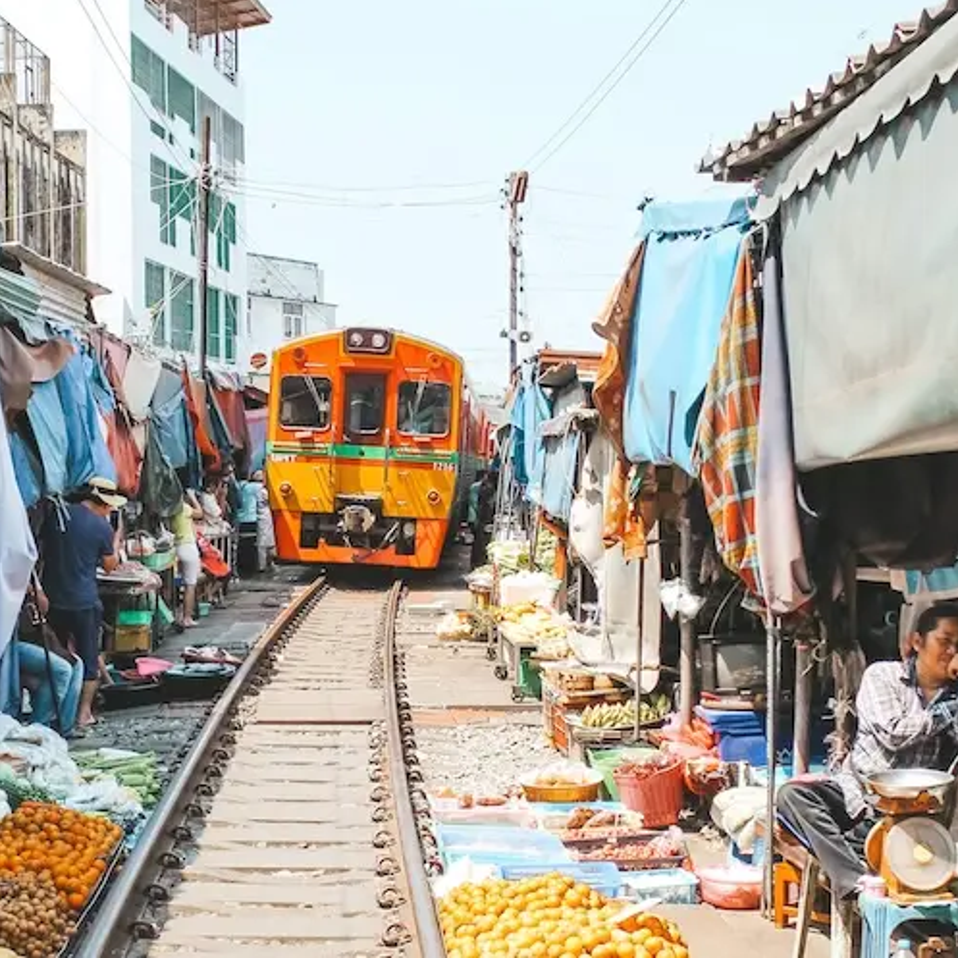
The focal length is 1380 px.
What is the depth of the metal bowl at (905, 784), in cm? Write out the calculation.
Endpoints: (866, 779), (951, 784)
Real size ≈ 29.7 cm
Size in the image = √((951 - 866)² + (784 - 779)²) = 85 px
Distance from the camera = focal length × real size / size in the image = 1380 × 29.7 / 85 = 482.2 cm
